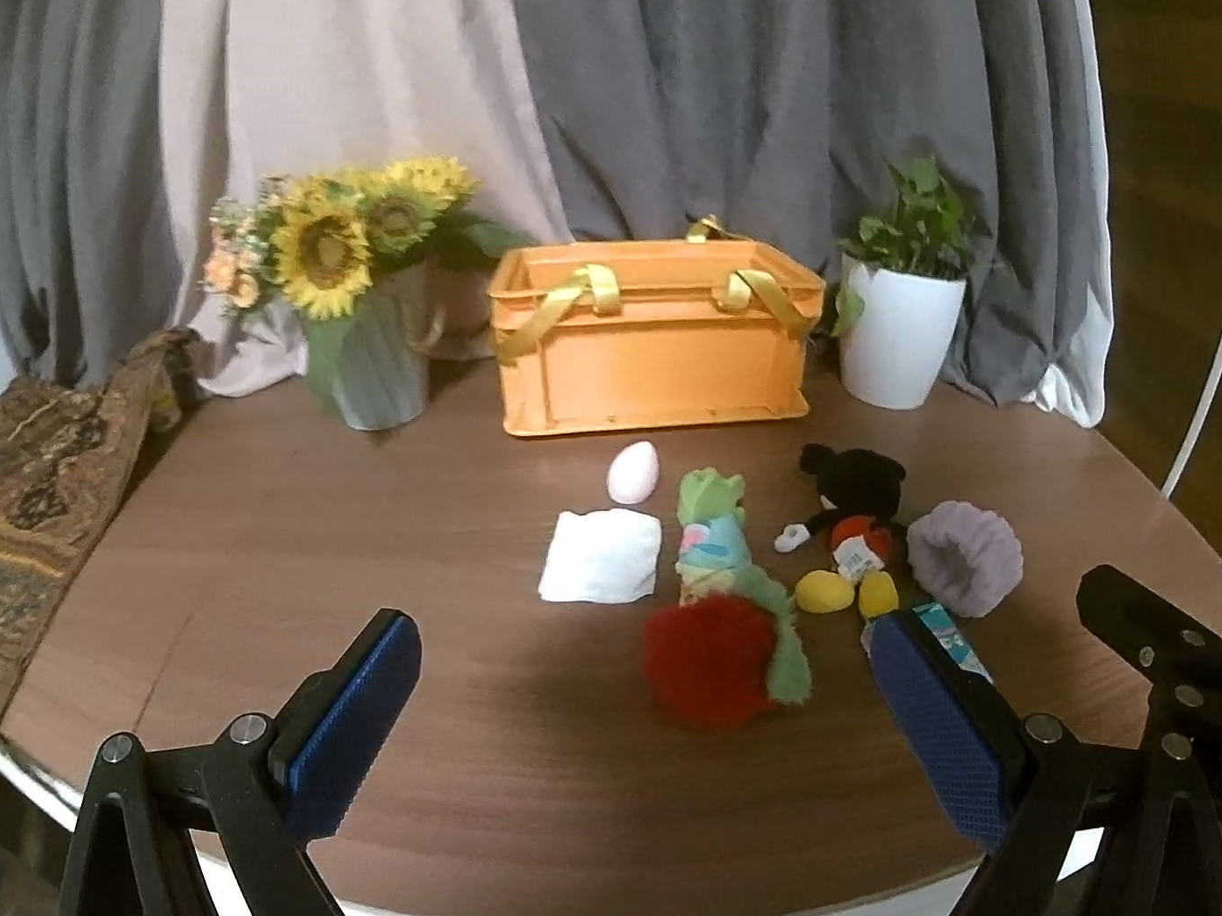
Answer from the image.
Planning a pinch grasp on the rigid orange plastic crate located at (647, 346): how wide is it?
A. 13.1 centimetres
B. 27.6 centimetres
B.
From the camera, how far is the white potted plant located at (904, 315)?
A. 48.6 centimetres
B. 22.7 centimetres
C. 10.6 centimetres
A.
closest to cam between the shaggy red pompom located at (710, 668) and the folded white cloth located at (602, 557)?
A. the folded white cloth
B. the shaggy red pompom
B.
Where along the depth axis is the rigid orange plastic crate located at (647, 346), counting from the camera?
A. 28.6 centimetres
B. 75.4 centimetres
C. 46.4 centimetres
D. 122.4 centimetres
C.
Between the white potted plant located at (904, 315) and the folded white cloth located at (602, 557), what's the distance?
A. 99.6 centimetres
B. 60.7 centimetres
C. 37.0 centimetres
C.
